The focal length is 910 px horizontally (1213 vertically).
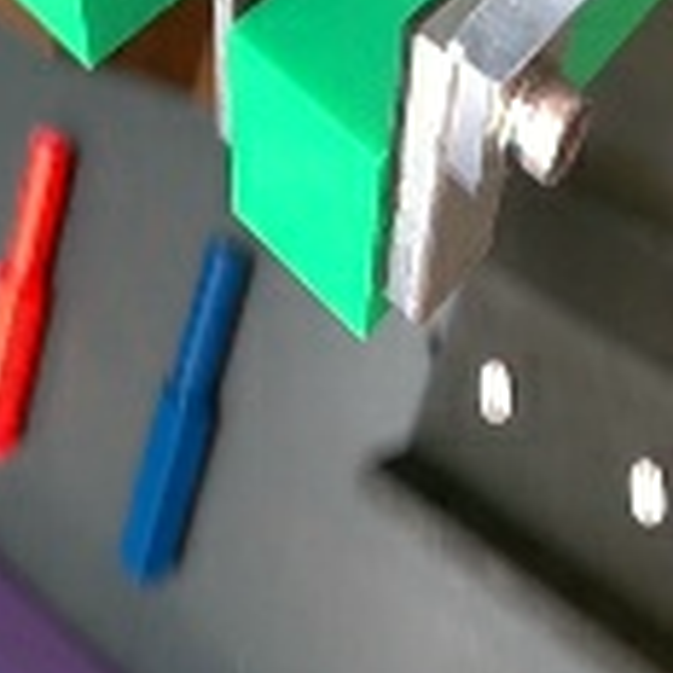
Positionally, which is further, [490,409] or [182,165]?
[182,165]

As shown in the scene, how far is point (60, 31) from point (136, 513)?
18.4cm

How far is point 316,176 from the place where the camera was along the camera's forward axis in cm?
14.0

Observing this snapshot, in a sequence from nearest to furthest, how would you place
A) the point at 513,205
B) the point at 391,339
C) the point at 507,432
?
1. the point at 513,205
2. the point at 507,432
3. the point at 391,339

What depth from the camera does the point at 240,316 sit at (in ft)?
1.112

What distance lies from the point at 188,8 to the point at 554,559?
0.173 meters

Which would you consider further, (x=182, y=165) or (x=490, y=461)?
(x=182, y=165)

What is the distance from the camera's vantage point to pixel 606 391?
28.3 cm

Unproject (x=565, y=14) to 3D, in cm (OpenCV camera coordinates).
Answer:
(2.8, -2.9, 11.2)

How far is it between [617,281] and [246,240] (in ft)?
0.449

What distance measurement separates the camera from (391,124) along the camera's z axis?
132mm

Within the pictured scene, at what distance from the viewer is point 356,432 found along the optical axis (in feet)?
1.056

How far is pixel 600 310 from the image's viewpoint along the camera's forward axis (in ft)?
0.905

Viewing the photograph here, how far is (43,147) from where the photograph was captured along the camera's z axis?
1.161 ft

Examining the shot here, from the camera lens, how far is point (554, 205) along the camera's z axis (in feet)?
0.854

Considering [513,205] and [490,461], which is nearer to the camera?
[513,205]

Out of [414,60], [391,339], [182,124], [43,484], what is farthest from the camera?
[43,484]

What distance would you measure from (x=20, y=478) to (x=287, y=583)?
5.12 inches

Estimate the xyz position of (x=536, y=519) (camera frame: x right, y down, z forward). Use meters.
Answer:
(0.063, 0.044, 0.291)

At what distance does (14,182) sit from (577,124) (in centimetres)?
31.6

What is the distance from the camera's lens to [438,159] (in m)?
0.122

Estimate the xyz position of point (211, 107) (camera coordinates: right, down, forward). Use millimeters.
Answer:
(-43, -58, 309)
